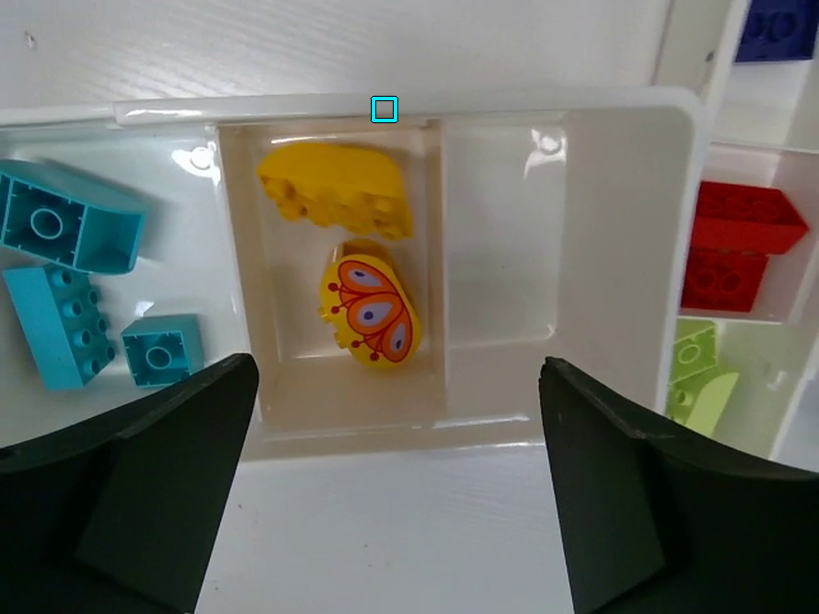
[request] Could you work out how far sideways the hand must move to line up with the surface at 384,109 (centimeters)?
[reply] Left: 0.3 cm
